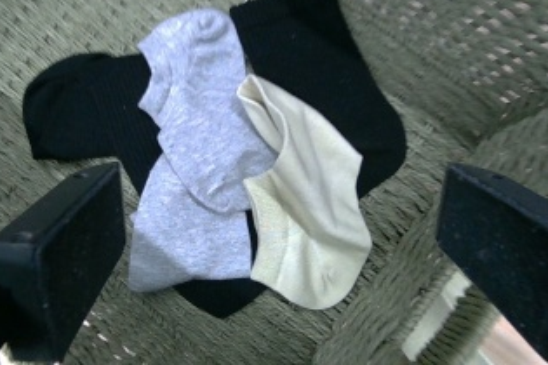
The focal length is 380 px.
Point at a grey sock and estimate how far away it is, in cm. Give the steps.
Pixel: (216, 152)
Opposite edges: (172, 18), (233, 211)
Size in pixels = sqrt((233 - 172)^2 + (211 - 18)^2) = 202 px
True size: about 13.4 cm
Depth = focal length * true size / size in pixels = 380 * 13.4 / 202 = 25.2 cm
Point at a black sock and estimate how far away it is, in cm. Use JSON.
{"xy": [301, 49], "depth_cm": 25.7}
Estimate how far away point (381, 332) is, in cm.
18.7
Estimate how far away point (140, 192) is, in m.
0.249
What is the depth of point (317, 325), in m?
0.243
